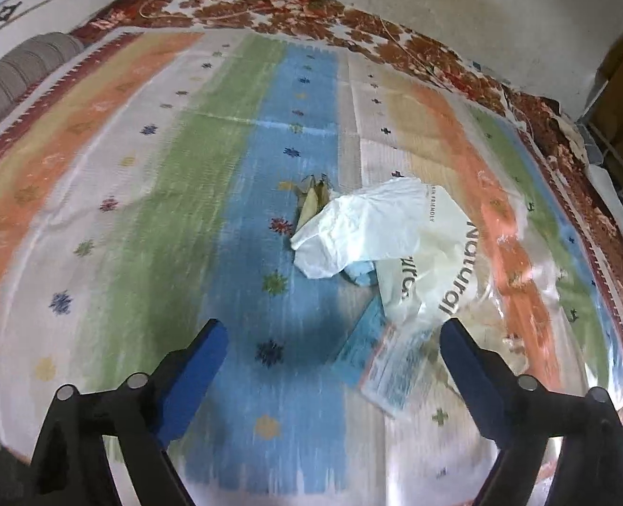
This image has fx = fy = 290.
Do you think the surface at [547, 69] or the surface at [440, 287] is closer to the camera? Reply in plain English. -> For the surface at [547, 69] versus the surface at [440, 287], closer to the camera is the surface at [440, 287].
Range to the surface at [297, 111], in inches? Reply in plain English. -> Measured from the camera, the surface at [297, 111] is 15.8 in away.
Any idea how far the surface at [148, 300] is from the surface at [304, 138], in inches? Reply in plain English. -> The distance from the surface at [148, 300] to the surface at [304, 138] is 10.9 in.
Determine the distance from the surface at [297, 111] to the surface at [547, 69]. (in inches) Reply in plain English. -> The estimated distance from the surface at [547, 69] to the surface at [297, 111] is 46.2 in.
